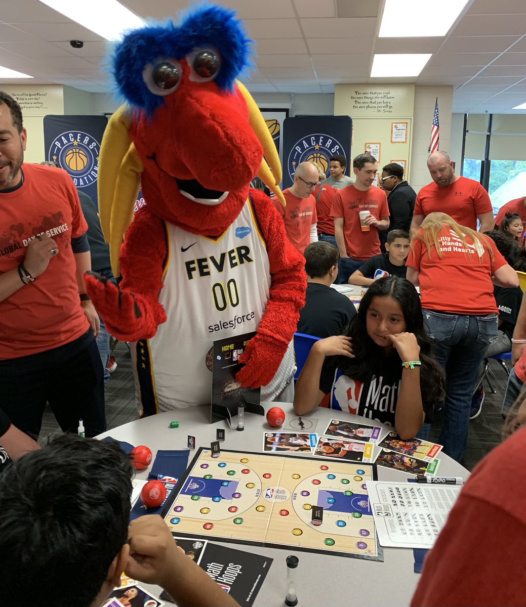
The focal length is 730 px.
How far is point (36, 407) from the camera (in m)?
2.53
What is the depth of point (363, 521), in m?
1.90
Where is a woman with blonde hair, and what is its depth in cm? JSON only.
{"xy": [457, 310], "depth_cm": 313.8}
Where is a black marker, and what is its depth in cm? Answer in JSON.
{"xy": [441, 480], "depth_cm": 201.9}
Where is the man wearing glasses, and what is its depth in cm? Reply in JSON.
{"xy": [301, 207], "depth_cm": 477.2}
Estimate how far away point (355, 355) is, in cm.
248.2
